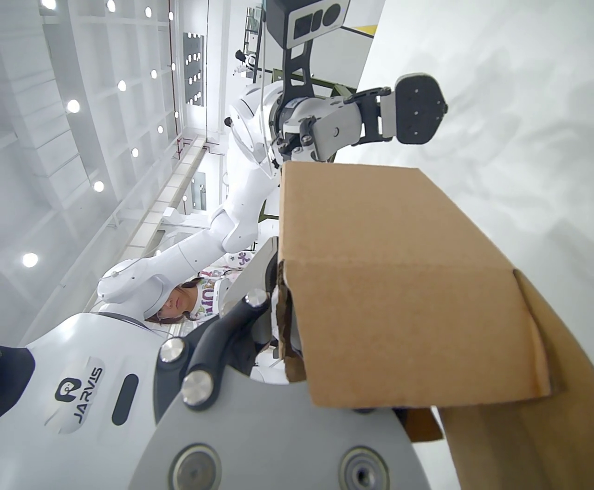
Input: Need depth of the spot at (160, 116) from the camera.
Options: 1384cm | 358cm | 562cm | 882cm
Output: 562cm
Input: Is the spot at (375, 298) farther from the camera than the spot at (209, 297), or is it the other way around?
Options: the spot at (209, 297) | the spot at (375, 298)
Output: the spot at (209, 297)
Input: Say the depth of the spot at (514, 99).
Options: 12cm | 18cm
Output: 18cm
Input: Report the point-to-point distance between the spot at (375, 298) and the spot at (72, 377).
Options: 45cm | 69cm | 19cm | 29cm
Output: 45cm
Input: Is the spot at (72, 377) farther from the camera than the spot at (77, 10)?
Options: No | Yes
Output: No
